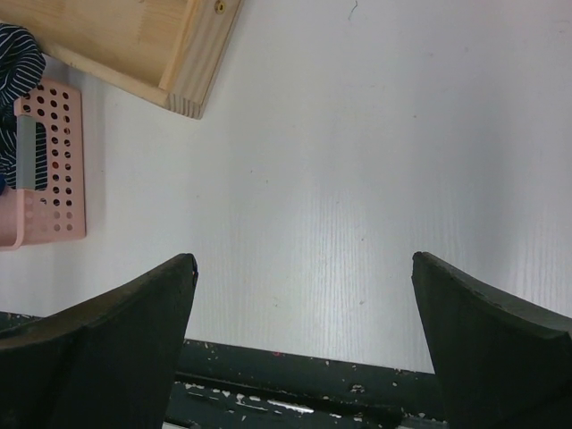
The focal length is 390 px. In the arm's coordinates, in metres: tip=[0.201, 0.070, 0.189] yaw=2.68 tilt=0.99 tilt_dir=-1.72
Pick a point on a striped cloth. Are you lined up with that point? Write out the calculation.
Striped cloth: at (0, 69)
Going straight down, the gripper lands at: (401, 242)
Error right in the picture ≈ -0.382 m
Error up in the picture ≈ 0.175 m
Picture right, in the arm's axes = (cos(yaw), sin(yaw)) = (cos(2.68), sin(2.68)) = (-0.895, 0.445)
Picture up, in the arm's axes = (-sin(yaw), cos(yaw)) = (-0.445, -0.895)
Move = error right * picture right + error up * picture up = -0.382 * (-0.895, 0.445) + 0.175 * (-0.445, -0.895) = (0.264, -0.327) m
Target = tip + move = (0.201, 0.070) + (0.264, -0.327) = (0.465, -0.257) m
Distance to move = sqrt(0.264^2 + (-0.327)^2) = 0.420 m
Lined up (within 0.02 m)? 0.420 >= 0.02, so no
